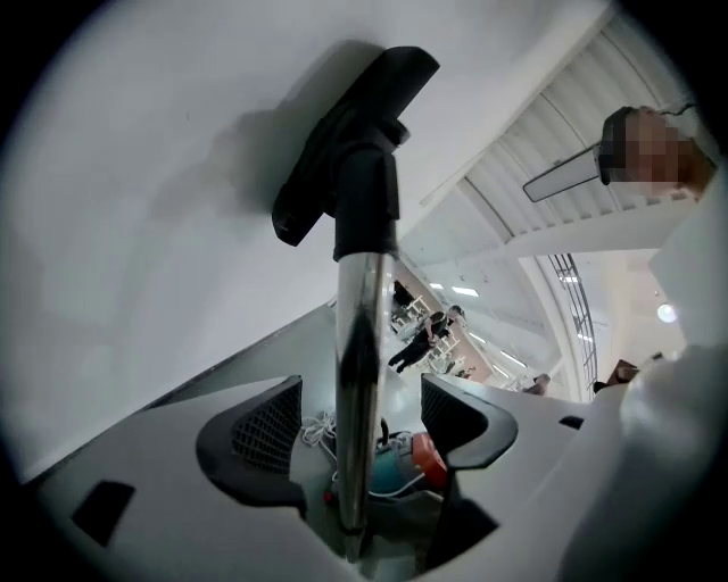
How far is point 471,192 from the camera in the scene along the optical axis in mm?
1983

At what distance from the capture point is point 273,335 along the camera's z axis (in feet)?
3.07

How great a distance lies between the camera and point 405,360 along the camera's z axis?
3.18m

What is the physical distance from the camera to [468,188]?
1.98m
